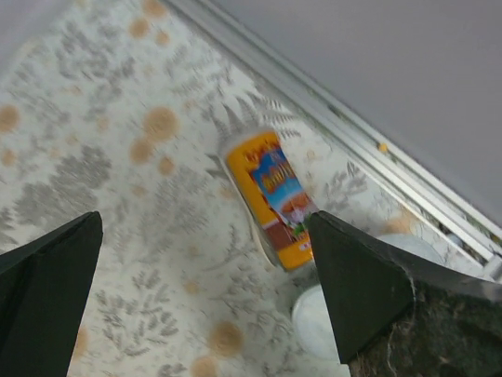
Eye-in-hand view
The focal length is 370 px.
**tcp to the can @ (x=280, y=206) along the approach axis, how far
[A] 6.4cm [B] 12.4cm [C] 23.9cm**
B

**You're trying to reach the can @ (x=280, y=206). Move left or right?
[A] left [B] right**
B

